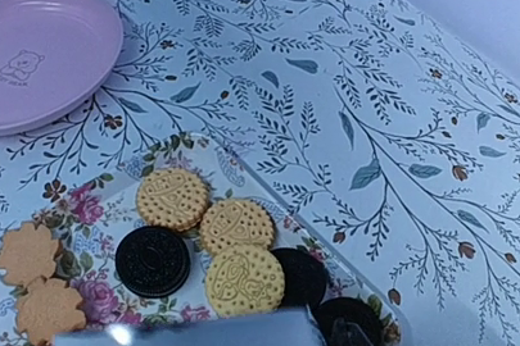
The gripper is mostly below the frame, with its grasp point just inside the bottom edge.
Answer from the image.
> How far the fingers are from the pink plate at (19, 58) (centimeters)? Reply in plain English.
Around 36.7 cm to the pink plate at (19, 58).
